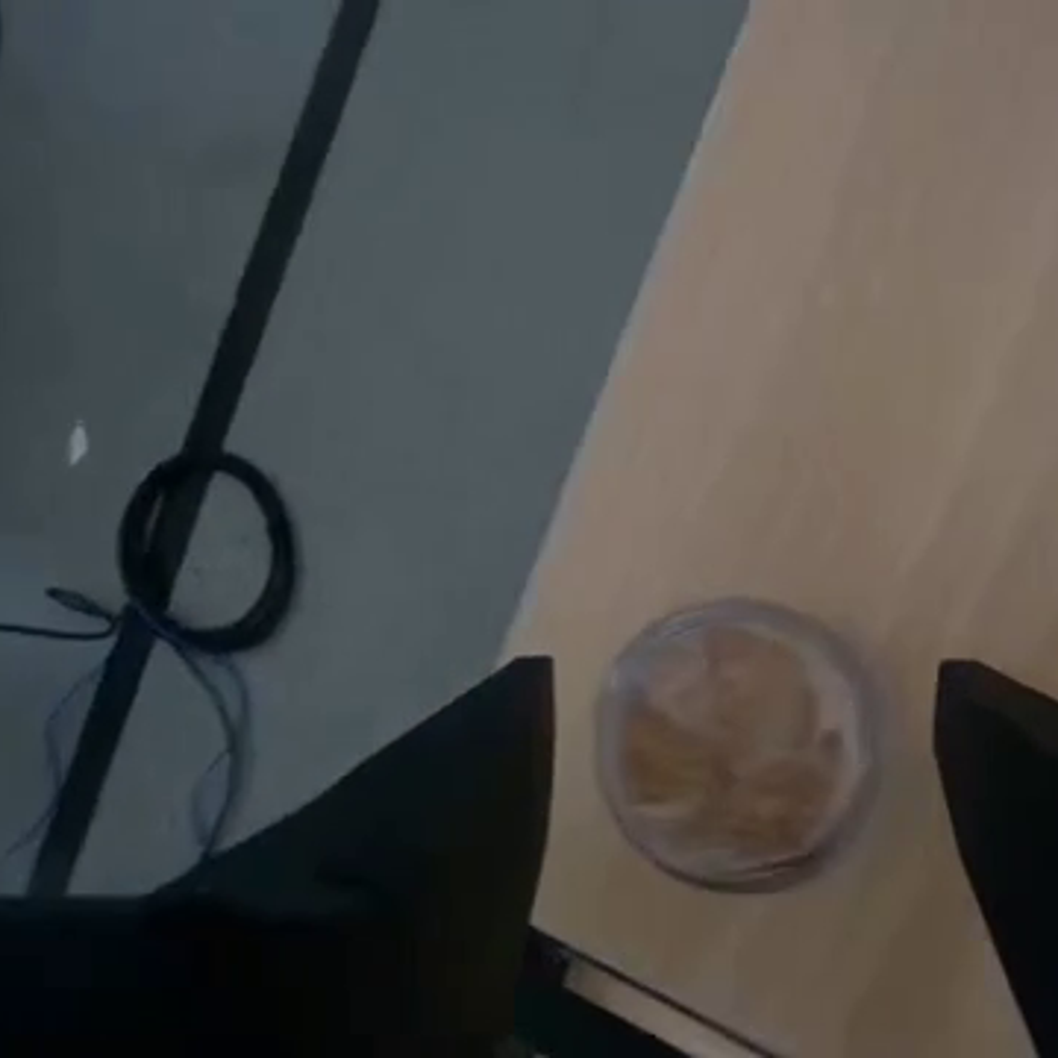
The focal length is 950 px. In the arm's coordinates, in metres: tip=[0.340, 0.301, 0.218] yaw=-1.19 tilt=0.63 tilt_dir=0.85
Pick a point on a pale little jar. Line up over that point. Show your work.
Pale little jar: at (730, 745)
Spot straight below the gripper: (836, 714)
Error right in the picture: about -0.019 m
Error up in the picture: about -0.005 m
Picture right, in the arm's axes = (cos(yaw), sin(yaw)) = (cos(-1.19), sin(-1.19)) = (0.372, -0.928)
Picture up, in the arm's axes = (-sin(yaw), cos(yaw)) = (0.928, 0.372)
Move = error right * picture right + error up * picture up = -0.019 * (0.372, -0.928) + (-0.005) * (0.928, 0.372) = (-0.012, 0.016) m
Goal = tip + move = (0.340, 0.301) + (-0.012, 0.016) = (0.328, 0.317) m
Length of the move = sqrt((-0.012)^2 + 0.016^2) = 0.02000 m
Lined up to begin with (within 0.02 m)? 0.02000 >= 0.02, so no
